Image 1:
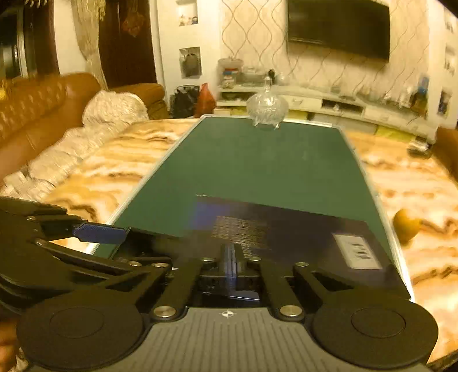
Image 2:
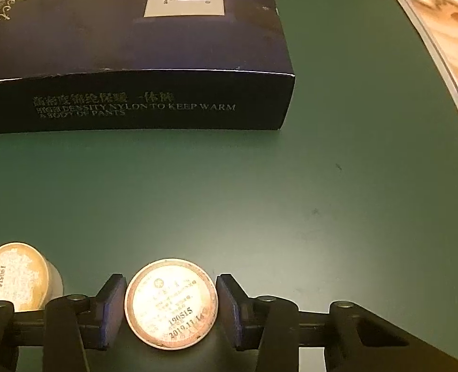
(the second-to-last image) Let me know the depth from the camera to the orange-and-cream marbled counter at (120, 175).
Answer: 55.5 cm
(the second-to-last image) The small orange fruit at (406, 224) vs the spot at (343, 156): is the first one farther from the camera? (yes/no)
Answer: no
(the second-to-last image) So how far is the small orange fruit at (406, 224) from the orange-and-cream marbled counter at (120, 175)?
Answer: 69.7 cm
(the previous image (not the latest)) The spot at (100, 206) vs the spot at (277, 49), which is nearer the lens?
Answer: the spot at (100, 206)
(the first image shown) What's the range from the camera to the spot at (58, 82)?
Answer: 117.9 cm
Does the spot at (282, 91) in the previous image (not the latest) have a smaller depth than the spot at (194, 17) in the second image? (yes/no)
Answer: no
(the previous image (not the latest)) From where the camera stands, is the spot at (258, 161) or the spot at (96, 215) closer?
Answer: the spot at (96, 215)
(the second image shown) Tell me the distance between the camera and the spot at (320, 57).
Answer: 25.5 cm
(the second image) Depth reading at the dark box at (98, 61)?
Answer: 17.2 cm
